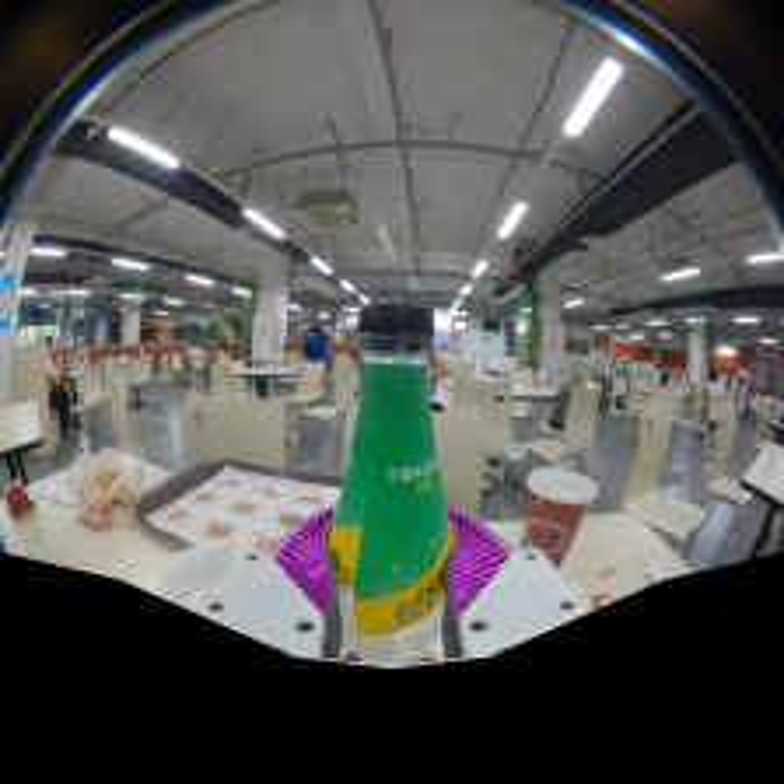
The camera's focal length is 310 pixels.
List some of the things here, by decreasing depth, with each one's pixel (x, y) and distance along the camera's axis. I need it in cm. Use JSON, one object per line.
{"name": "fluorescent ceiling light", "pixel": [257, 218], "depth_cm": 336.7}
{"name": "fluorescent ceiling light", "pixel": [512, 218], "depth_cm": 320.7}
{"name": "beige chair", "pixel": [579, 435], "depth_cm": 152.2}
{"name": "beige chair", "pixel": [215, 432], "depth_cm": 73.5}
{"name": "beige chair", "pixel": [460, 435], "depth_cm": 73.0}
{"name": "paper cup", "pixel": [558, 502], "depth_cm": 27.1}

